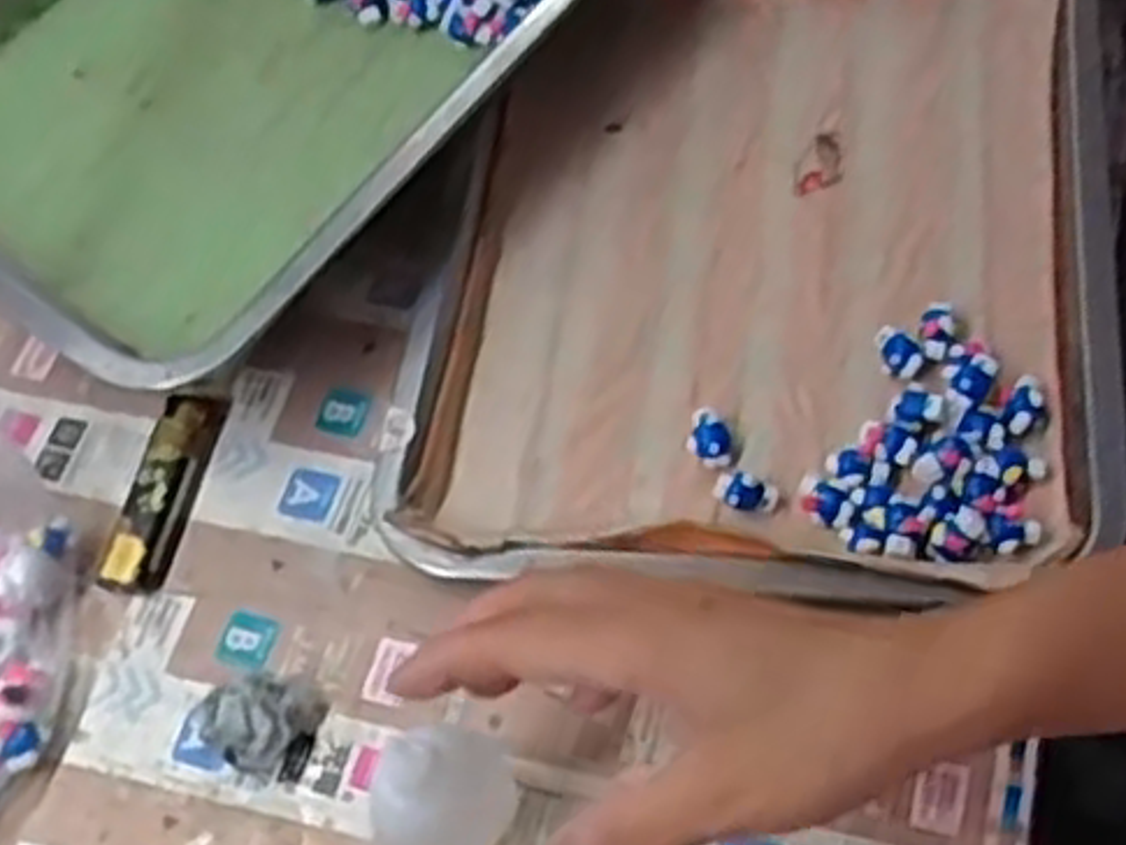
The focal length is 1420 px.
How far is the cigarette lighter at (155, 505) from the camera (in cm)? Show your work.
Edges: (200, 394), (123, 591)
Physical span ~ 8.0 cm
Apparent span = sqrt((200 - 123)**2 + (591 - 394)**2) = 212 px
Distance from the camera = focal length * physical span / apparent span = 1420 * 8.0 / 212 = 53.6 cm
